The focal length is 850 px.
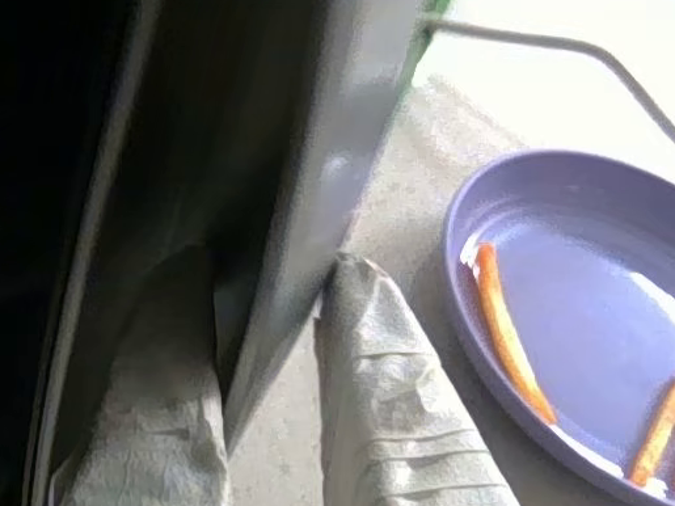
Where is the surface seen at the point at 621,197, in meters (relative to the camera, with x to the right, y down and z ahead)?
(0.138, -0.026, 0.451)

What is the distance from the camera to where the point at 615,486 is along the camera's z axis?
31.7 cm

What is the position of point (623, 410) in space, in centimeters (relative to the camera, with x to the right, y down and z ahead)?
(11.8, 6.7, 37.6)

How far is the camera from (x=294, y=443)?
0.999 ft

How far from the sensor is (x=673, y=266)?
0.46m

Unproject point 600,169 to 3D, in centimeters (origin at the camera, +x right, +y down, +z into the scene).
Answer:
(12.5, -3.9, 44.3)

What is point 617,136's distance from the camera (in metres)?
0.50

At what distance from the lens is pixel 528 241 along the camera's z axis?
1.381 feet

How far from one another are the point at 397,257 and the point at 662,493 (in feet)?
0.46

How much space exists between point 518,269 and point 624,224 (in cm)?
8.0

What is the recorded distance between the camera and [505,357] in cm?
34.8

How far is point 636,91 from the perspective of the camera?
0.54 m

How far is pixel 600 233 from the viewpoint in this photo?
447 mm

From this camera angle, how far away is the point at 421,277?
14.89 inches
